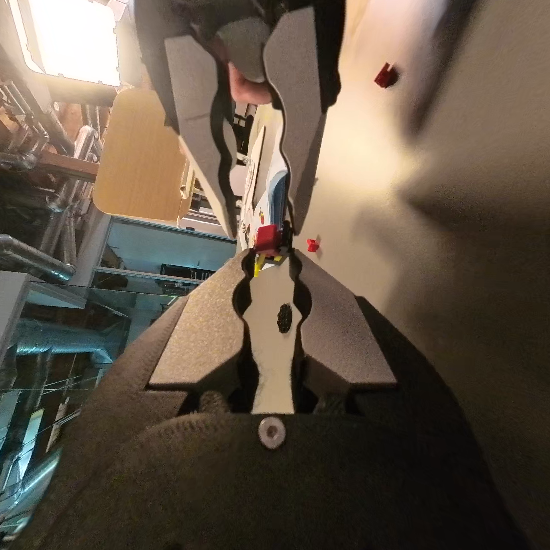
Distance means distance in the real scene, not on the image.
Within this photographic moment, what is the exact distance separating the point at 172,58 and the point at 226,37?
35 mm

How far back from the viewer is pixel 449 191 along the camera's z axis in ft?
0.330

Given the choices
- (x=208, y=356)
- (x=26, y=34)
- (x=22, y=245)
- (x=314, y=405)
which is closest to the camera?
(x=208, y=356)

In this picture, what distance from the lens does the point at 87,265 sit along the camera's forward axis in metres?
3.544

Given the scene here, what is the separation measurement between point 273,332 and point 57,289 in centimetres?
358.1

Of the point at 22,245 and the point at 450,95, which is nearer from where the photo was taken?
the point at 450,95

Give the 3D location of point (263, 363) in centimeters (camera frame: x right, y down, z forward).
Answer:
(-1.5, 11.5, 30.1)

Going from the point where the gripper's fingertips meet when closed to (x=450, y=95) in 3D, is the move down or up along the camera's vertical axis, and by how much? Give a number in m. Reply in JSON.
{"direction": "up", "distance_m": 0.068}

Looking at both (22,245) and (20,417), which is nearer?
(22,245)

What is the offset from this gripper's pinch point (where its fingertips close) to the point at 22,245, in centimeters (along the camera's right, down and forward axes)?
(-257.9, -28.8, 220.7)

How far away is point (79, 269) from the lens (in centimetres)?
348.4

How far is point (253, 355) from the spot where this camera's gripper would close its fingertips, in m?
0.247

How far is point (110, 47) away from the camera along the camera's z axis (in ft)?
2.600

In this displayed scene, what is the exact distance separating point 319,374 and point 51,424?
584.6 cm

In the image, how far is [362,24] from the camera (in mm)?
194

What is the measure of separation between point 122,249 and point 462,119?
5330 mm

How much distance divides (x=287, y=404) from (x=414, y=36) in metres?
0.282

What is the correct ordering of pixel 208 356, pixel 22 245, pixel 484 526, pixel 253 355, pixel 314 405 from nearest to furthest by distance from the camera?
pixel 484 526, pixel 208 356, pixel 314 405, pixel 253 355, pixel 22 245

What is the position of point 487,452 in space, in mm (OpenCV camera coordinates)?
(69, 57, 75)

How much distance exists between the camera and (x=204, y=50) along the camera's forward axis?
11.1 cm

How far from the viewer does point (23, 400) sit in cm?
312.7

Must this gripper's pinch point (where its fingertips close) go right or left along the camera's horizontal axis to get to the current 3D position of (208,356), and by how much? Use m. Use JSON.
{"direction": "left", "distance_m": 0.021}

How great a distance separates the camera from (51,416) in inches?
151.18

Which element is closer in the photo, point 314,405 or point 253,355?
point 314,405

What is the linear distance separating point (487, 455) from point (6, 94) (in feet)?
11.937

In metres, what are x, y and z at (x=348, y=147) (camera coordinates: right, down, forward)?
(0.059, -0.102, 0.186)

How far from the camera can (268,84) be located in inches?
4.59
